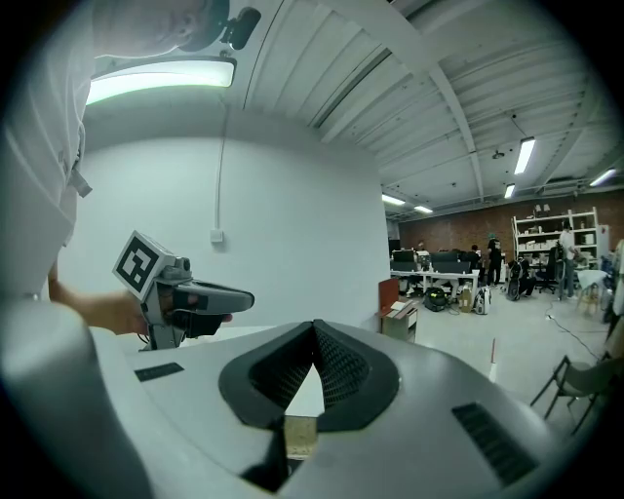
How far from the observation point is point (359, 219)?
5.650 feet

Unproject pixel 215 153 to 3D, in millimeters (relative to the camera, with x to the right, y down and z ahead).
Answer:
(-802, -796, 969)

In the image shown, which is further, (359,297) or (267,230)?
(359,297)

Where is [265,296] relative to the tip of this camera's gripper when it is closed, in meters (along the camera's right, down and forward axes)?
(-0.373, 0.333, 1.028)

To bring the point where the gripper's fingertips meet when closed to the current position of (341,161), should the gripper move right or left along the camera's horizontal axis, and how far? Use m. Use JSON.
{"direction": "right", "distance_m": 0.367}

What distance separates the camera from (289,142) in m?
1.302

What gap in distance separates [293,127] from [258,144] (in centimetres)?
51.2

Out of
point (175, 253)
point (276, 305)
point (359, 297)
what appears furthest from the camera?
point (359, 297)

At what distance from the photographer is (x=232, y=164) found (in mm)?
1040

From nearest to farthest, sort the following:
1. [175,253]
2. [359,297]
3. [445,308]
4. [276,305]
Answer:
[175,253]
[276,305]
[359,297]
[445,308]

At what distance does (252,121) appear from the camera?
111.5 centimetres

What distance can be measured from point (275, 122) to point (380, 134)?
140.3 centimetres

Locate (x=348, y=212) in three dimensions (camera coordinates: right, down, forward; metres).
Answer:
(0.412, -0.416, 1.637)

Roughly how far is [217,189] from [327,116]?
1.388m

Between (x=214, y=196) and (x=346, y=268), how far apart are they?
55.86 inches

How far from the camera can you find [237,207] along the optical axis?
1.061m

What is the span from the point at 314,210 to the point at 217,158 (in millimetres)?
977

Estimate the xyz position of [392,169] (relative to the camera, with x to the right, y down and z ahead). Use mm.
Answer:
(1623, -1631, 2572)

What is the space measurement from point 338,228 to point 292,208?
544mm

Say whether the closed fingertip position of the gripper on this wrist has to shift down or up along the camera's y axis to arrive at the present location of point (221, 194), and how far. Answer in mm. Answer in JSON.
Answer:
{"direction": "up", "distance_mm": 479}

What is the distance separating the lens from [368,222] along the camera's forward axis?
1.803 meters

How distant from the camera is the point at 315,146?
1.465 metres

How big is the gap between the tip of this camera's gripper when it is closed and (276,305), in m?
1.184

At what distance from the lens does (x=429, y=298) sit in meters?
2.795

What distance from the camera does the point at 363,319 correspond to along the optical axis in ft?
5.528
